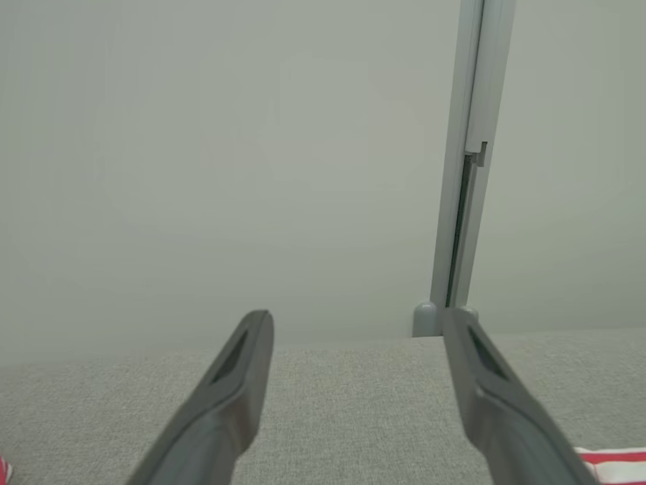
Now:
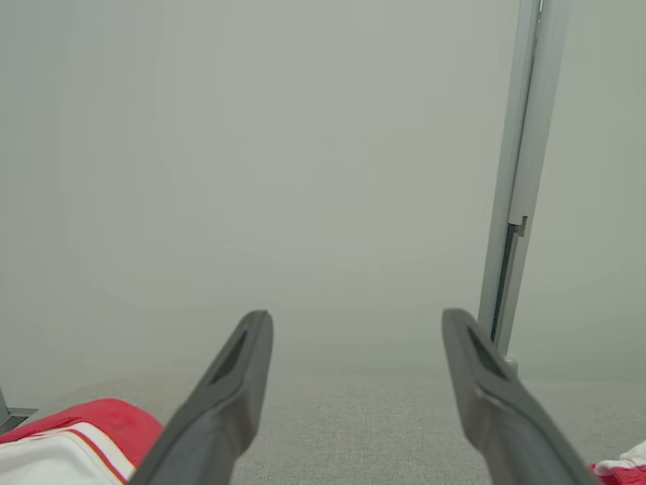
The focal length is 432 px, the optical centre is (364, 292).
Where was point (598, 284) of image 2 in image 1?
[564, 218]
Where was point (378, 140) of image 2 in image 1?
[304, 48]
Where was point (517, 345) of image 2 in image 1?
[476, 289]
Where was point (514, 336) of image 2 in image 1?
[473, 280]
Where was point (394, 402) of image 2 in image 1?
[338, 377]
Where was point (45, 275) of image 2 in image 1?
out of view
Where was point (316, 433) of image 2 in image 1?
hidden
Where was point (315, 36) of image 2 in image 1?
out of view
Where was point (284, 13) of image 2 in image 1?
out of view
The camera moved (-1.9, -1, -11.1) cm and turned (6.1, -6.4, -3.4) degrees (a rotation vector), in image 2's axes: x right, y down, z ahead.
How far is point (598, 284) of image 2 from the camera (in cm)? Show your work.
Same point in image 1: (564, 218)
Lens distortion: small
Corrected for the turn = (564, 218) rotated by (-6.1, 6.4, 3.4) degrees = (626, 276)
Shift in x = 626 - 598 = 28 px
Pixels from centre = 626 - 364 = 262 px
Depth = (focal length * move right - pixels from centre * move ahead) / shift = (432 * (-1.9) - 262 * (-11.1)) / 28 = (-820.8 - (-2908.2)) / 28 = 2087.4 / 28 = 74.5 cm
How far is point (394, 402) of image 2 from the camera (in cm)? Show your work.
Same point in image 1: (338, 377)
Lens distortion: small
Corrected for the turn = (338, 377) rotated by (-6.1, 6.4, 3.4) degrees = (380, 426)
Shift in y = 426 - 402 = 24 px
Pixels from centre = 426 - 292 = 134 px
Depth = (focal length * move down - pixels from centre * move ahead) / shift = (432 * (-1) - 134 * (-11.1)) / 24 = (-432 - (-1487.4)) / 24 = 1055.4 / 24 = 44.0 cm
